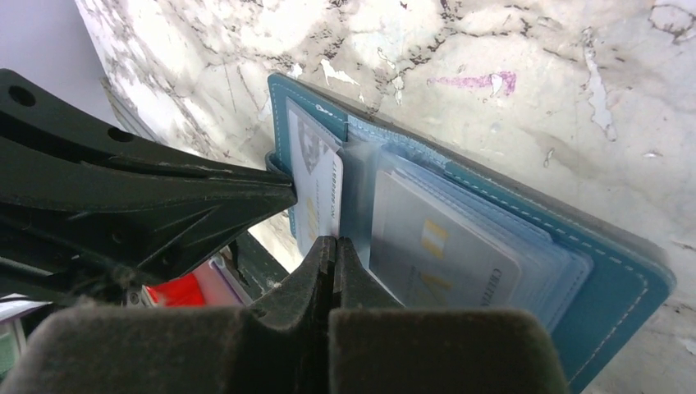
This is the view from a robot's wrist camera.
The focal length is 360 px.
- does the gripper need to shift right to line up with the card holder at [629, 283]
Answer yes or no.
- yes
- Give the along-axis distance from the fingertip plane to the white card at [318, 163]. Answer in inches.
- approx. 0.9 in
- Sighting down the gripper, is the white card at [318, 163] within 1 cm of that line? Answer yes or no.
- no
